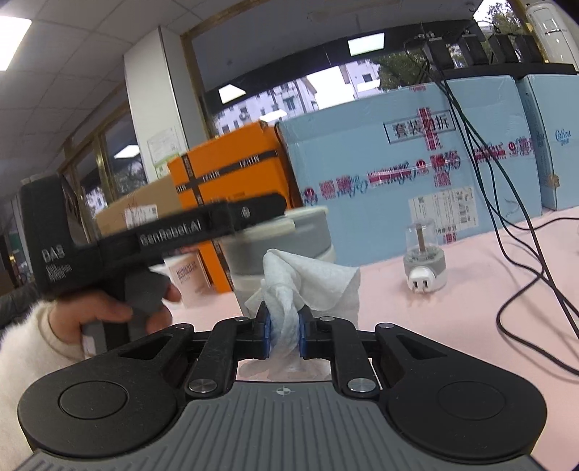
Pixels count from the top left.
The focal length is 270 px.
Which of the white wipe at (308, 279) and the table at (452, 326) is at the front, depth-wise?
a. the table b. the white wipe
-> b. the white wipe
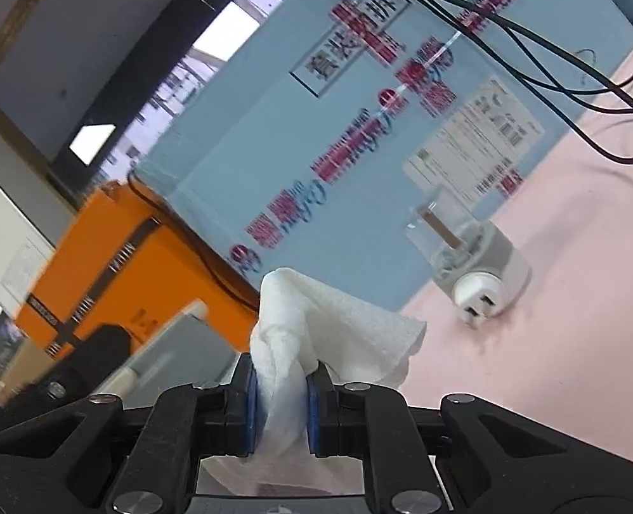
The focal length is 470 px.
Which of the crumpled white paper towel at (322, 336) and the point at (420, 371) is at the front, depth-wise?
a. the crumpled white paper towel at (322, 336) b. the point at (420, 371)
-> a. the crumpled white paper towel at (322, 336)
